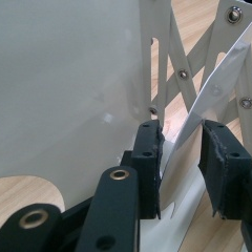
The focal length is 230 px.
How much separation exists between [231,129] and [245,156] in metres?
0.192

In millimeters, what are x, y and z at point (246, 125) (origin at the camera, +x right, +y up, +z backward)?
(89, 0, -158)

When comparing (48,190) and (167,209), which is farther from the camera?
(48,190)

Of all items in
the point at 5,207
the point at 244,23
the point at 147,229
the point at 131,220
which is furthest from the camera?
the point at 5,207

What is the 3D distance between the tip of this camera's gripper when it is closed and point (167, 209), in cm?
11.4

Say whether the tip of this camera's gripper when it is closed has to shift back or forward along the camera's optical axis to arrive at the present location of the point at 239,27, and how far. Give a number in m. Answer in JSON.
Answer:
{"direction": "forward", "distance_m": 0.018}

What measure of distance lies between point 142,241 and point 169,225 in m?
0.027

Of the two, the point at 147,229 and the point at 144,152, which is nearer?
the point at 144,152

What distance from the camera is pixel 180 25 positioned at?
1.299 feet

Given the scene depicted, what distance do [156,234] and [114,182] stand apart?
14.4cm

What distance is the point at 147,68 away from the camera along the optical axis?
0.179 meters

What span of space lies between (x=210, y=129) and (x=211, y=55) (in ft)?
0.257

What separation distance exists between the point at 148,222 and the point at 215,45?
0.151 m

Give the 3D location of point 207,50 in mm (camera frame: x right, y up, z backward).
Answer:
(57, 53, -153)

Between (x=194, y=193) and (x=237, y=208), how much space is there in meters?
0.139

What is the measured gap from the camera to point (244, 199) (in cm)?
7.1

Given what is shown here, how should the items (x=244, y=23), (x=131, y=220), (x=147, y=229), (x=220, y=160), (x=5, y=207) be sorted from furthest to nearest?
1. (x=5, y=207)
2. (x=147, y=229)
3. (x=244, y=23)
4. (x=220, y=160)
5. (x=131, y=220)

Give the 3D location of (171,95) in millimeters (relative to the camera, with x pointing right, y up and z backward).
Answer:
(37, 25, -180)

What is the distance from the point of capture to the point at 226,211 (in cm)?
7.5

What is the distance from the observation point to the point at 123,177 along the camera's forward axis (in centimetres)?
7.1

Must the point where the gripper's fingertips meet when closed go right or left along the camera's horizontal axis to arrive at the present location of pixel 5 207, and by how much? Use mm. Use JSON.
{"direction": "left", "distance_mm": 133}

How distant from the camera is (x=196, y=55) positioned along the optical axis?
0.159 metres

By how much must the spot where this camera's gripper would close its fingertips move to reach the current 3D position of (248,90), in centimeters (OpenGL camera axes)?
(5.6, 3.0, -3.3)

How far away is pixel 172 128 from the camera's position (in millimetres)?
255

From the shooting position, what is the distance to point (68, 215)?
0.209 feet

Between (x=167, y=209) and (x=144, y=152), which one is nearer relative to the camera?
(x=144, y=152)

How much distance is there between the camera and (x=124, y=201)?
6.0 centimetres
